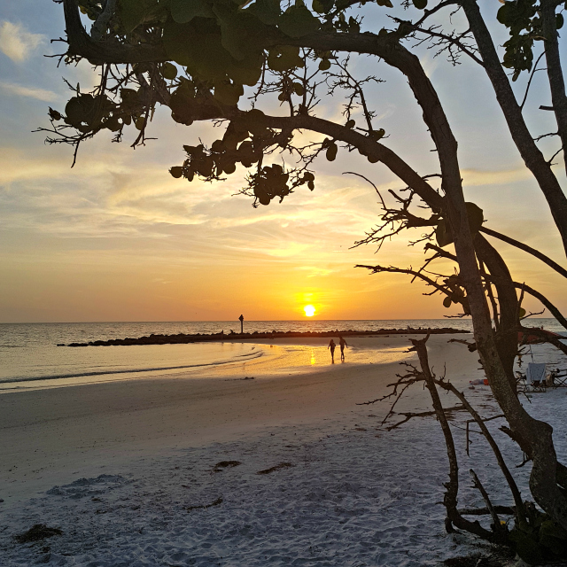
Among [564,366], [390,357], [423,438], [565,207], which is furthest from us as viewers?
[390,357]

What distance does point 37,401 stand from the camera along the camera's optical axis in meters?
14.9

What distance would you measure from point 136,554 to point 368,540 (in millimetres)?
2292

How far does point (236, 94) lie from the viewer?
234 cm

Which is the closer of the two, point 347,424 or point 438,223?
point 438,223

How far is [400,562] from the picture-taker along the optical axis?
389 cm

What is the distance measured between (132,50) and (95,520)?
5033mm

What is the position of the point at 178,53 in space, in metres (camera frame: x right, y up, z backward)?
(-0.45, 0.99, -1.87)

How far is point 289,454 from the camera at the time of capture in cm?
748

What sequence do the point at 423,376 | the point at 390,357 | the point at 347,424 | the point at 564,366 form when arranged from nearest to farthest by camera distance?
the point at 423,376
the point at 347,424
the point at 564,366
the point at 390,357

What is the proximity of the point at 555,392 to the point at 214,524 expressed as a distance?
39.5ft

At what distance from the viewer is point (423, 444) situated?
309 inches

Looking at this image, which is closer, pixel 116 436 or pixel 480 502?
pixel 480 502

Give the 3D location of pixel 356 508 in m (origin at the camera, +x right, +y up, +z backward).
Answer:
(0.87, -2.69, -5.20)

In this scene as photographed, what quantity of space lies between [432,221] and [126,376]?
22531mm

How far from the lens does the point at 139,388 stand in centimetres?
1770

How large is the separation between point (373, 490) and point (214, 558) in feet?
8.05

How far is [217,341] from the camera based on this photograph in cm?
6147

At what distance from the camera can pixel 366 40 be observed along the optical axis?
2.75 metres

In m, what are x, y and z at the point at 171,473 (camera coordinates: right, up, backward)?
(-1.73, -2.93, -6.69)

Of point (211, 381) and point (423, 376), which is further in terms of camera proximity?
point (211, 381)

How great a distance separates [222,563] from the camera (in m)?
4.05

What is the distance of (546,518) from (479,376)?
17761mm
